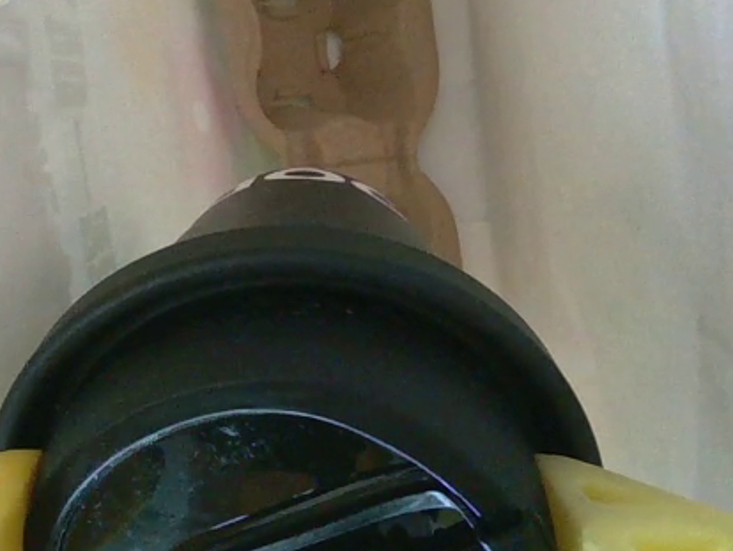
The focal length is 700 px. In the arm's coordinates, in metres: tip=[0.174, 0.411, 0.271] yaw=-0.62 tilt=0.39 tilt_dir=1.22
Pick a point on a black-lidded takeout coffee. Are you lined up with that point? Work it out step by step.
Black-lidded takeout coffee: at (294, 335)
Where the gripper would land: (291, 495)
Offset right in the picture ≈ 0.002 m
Offset up in the picture ≈ 0.025 m
Picture right, in the arm's axes = (cos(yaw), sin(yaw)) = (cos(-0.62), sin(-0.62)) = (0.814, -0.581)
Picture up, in the arm's axes = (-sin(yaw), cos(yaw)) = (0.581, 0.814)
Move = offset right × picture right + offset up × picture up = 0.002 × (0.814, -0.581) + 0.025 × (0.581, 0.814) = (0.016, 0.019) m
New position = tip + move = (0.174, 0.411) + (0.016, 0.019) = (0.190, 0.430) m
Length of the move = √(0.016² + 0.019²) = 0.025 m
Lined up (within 0.02 m)? 0.025 ≥ 0.02, so no
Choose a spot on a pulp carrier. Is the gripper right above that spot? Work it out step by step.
Pulp carrier: at (328, 34)
Where the gripper would land: (291, 495)
Offset right in the picture ≈ -0.007 m (measured parallel to the ground, though from here the point appears right of the landing spot)
Offset up in the picture ≈ 0.108 m
Picture right, in the arm's axes = (cos(yaw), sin(yaw)) = (cos(-0.62), sin(-0.62)) = (0.814, -0.581)
Picture up, in the arm's axes = (-sin(yaw), cos(yaw)) = (0.581, 0.814)
Move = offset right × picture right + offset up × picture up = -0.007 × (0.814, -0.581) + 0.108 × (0.581, 0.814) = (0.057, 0.092) m
New position = tip + move = (0.174, 0.411) + (0.057, 0.092) = (0.231, 0.503) m
Length of the move = √(0.057² + 0.092²) = 0.108 m
Lined up (within 0.02 m)? 0.108 ≥ 0.02, so no
